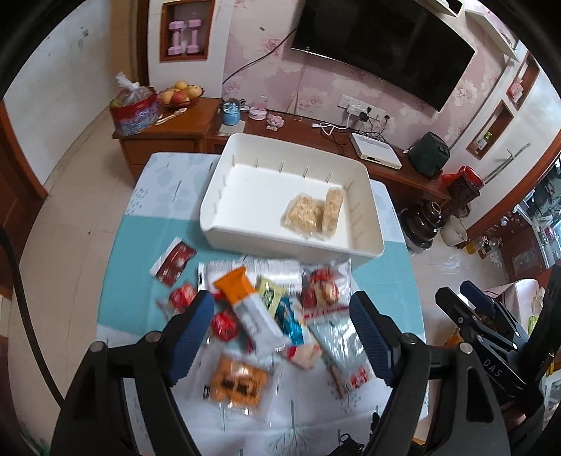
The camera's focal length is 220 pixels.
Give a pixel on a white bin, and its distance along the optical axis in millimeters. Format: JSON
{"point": [224, 232], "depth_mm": 307}
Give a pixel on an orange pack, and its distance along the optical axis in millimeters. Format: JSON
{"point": [237, 384], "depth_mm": 245}
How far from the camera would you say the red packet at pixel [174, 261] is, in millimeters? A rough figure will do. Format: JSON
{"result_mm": 338}
